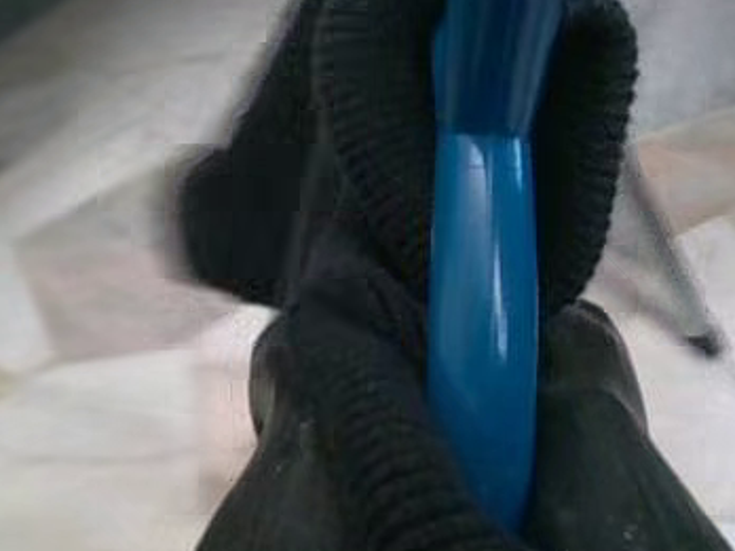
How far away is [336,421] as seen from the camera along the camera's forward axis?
0.209ft

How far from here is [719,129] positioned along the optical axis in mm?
956

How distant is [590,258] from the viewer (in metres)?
0.09

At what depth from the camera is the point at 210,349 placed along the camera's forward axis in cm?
88.3

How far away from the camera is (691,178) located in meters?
0.93

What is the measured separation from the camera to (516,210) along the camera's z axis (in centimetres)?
7.3

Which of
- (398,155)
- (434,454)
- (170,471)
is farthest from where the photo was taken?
(170,471)

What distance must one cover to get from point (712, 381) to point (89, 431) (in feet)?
2.01

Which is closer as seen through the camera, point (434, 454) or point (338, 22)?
point (434, 454)

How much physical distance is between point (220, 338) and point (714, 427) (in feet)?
1.62

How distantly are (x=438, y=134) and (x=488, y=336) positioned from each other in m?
0.02

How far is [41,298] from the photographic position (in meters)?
0.95

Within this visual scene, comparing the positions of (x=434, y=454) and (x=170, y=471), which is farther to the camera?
(x=170, y=471)

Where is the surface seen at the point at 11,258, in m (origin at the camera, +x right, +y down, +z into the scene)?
(-0.414, -0.019, 0.986)

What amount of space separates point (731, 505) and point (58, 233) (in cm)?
77.5

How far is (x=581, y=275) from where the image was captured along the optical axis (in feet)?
0.28

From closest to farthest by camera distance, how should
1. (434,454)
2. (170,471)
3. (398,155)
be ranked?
(434,454) < (398,155) < (170,471)

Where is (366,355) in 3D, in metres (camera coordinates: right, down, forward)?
(0.000, 0.007, 0.070)

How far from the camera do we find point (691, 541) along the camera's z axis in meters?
0.06

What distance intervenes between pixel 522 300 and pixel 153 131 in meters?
1.06

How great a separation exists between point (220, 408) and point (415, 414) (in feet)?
2.64

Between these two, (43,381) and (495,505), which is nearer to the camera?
(495,505)

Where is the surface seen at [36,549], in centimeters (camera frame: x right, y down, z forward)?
(-31.4, 26.2, 79.1)
